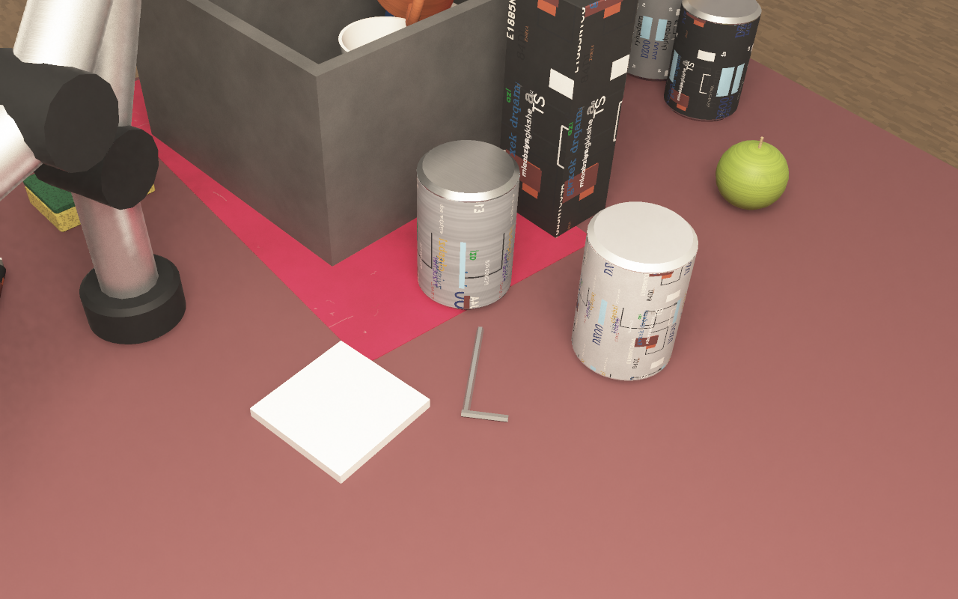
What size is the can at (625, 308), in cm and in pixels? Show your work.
Real span ≈ 12.5 cm
Endpoints: (608, 377), (651, 204)
Span in the image = sqrt((651 - 608)^2 + (377 - 204)^2) = 178 px
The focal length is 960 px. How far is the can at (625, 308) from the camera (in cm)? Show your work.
Distance = focal length * real span / span in the image = 960 * 12.5 / 178 = 67.4 cm
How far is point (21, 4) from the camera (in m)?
2.894
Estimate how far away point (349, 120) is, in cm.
70.1
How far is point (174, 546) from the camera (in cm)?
57.8
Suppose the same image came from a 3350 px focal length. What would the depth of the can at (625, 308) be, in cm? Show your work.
Distance = focal length * real span / span in the image = 3350 * 12.5 / 178 = 235.3 cm
